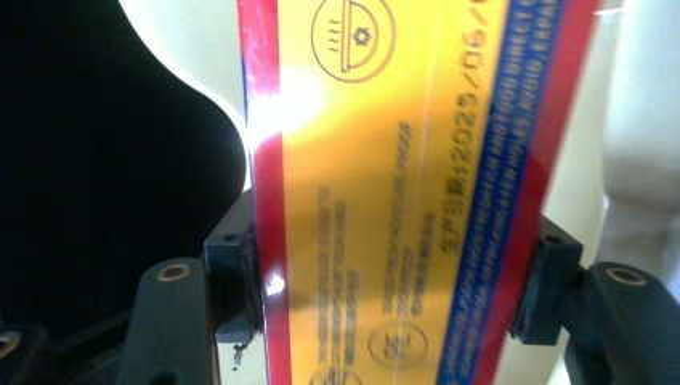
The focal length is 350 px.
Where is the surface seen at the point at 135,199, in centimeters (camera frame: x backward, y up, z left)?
(-76.9, -1.7, 45.2)

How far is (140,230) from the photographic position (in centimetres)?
80.0

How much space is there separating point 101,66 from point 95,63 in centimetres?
1.1

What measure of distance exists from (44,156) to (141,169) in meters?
0.170

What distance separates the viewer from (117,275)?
0.802 meters

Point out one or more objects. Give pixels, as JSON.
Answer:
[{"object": "box", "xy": [385, 161]}]

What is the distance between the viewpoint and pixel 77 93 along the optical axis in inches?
26.77

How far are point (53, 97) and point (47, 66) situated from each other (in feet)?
0.180

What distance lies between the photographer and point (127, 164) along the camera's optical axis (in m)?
0.743

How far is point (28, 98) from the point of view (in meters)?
0.645

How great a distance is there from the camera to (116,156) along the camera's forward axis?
73.4 cm

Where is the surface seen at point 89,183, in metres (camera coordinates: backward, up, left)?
(-0.730, 0.018, 0.528)

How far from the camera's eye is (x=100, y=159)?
727mm

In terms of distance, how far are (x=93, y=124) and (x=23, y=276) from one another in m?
0.341

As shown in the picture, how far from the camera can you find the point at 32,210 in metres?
0.686
